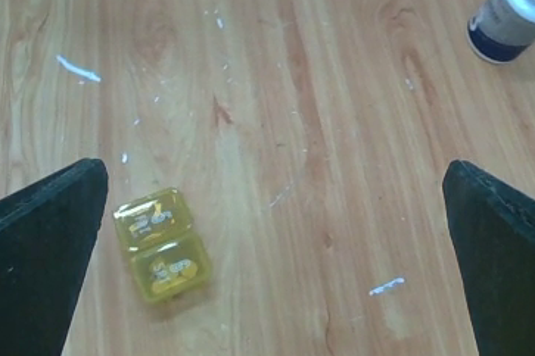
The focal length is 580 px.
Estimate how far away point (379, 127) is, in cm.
42.2
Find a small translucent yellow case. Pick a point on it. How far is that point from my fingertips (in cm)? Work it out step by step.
Where the fingertips would meet: at (272, 176), depth ≈ 14.9 cm
Small translucent yellow case: at (165, 252), depth ≈ 32.2 cm
Forward = object depth − fingertip depth = 32.2 − 14.9 = 17.3 cm
Right of the fingertips ≈ -6.8 cm
Down from the fingertips ≈ 6.6 cm
Straight-line distance = √(forward² + right² + down²) = √(17.3² + (-6.8)² + 6.6²) = 19.7 cm
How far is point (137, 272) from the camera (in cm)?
31.4
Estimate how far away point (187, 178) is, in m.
0.370
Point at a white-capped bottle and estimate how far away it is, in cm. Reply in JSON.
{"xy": [529, 2], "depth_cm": 41.9}
